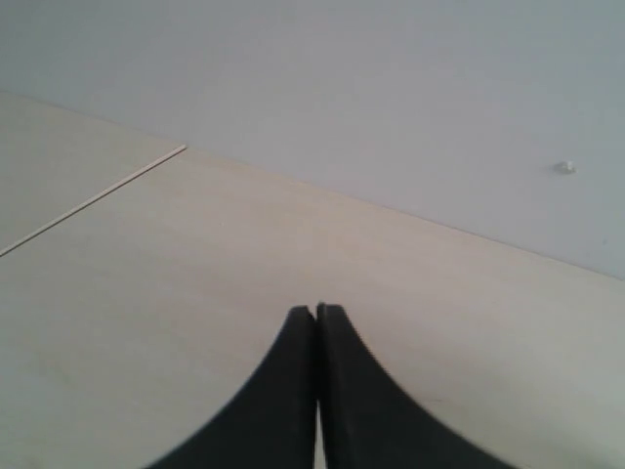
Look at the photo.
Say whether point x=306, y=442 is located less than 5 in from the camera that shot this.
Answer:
yep
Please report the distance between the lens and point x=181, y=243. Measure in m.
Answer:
0.511 m from the camera.
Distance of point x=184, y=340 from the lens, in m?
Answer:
I'd estimate 0.392 m.
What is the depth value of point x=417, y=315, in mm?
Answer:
484 mm or so.
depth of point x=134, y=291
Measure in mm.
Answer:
Looks like 431 mm.
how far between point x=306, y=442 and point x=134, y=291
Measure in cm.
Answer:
They're about 39.8 cm apart.
